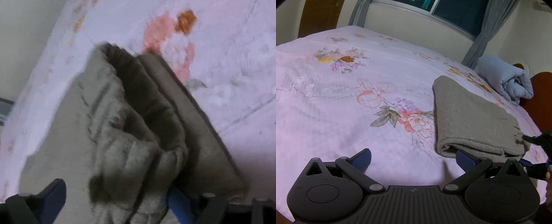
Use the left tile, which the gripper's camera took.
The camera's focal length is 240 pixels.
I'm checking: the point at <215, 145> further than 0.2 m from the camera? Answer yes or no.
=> no
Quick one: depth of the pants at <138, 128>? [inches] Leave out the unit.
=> 5.6
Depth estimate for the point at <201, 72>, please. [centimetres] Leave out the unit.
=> 18.8
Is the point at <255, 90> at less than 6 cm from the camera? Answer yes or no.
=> no
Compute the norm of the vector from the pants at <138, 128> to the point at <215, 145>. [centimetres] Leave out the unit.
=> 4.8
